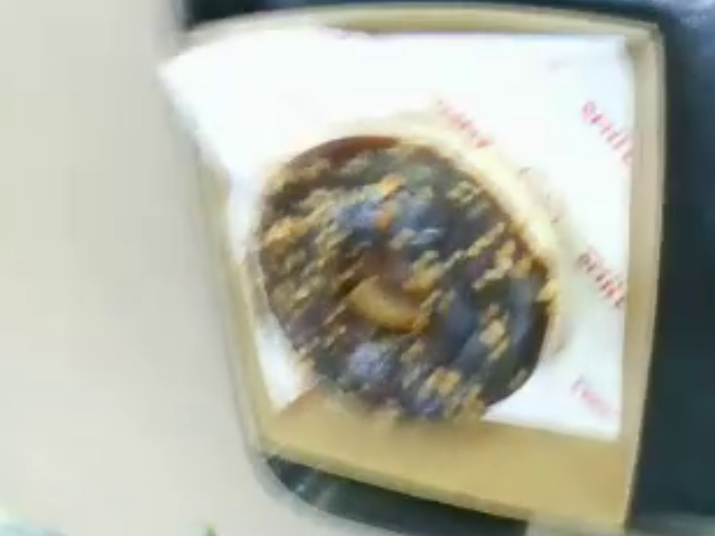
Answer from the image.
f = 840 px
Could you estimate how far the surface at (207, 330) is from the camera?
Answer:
Approximately 33 centimetres.
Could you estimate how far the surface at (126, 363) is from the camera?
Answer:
Approximately 36 centimetres.
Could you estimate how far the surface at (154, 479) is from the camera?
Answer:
Approximately 39 centimetres.
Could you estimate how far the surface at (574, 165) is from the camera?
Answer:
Approximately 20 centimetres.
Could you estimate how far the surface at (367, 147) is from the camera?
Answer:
Approximately 22 centimetres.
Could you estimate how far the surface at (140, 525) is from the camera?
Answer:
Approximately 41 centimetres.
